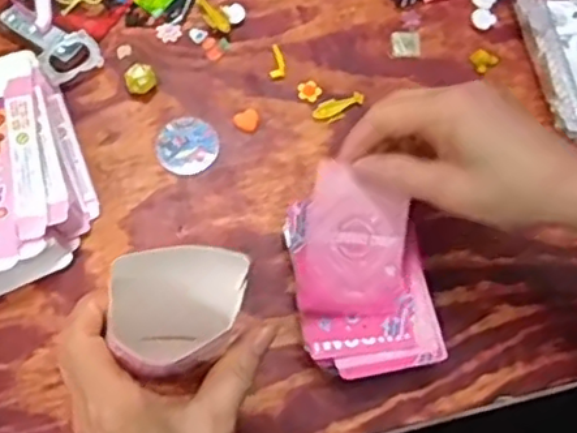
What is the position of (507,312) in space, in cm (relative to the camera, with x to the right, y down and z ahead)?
(13.7, 5.9, 51.4)

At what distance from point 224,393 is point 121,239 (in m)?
0.16

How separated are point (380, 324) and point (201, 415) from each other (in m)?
0.14

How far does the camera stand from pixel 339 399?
0.49 metres

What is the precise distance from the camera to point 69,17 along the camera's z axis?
1.852 ft

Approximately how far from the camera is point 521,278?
1.710 feet

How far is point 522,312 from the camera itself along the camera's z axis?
0.51 metres

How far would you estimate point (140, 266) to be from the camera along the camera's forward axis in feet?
1.15

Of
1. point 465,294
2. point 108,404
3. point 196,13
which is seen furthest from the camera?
point 196,13

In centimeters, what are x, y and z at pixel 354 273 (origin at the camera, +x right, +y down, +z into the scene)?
(3.8, 3.2, 46.4)

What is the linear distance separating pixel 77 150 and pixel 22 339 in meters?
0.13

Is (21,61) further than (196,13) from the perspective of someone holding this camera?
No

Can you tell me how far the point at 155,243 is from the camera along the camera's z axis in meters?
0.51

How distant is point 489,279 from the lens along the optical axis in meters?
0.52

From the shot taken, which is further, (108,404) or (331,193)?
(331,193)

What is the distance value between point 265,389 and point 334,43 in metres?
0.25

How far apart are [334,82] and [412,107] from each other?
0.15 metres

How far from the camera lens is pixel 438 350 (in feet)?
1.56

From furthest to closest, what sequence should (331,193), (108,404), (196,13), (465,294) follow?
1. (196,13)
2. (465,294)
3. (331,193)
4. (108,404)

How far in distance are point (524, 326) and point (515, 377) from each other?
1.31 inches

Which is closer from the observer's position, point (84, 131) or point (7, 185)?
point (7, 185)

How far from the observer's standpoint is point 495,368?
0.50 metres

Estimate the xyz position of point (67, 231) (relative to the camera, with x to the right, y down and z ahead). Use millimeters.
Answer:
(-148, 10, 505)
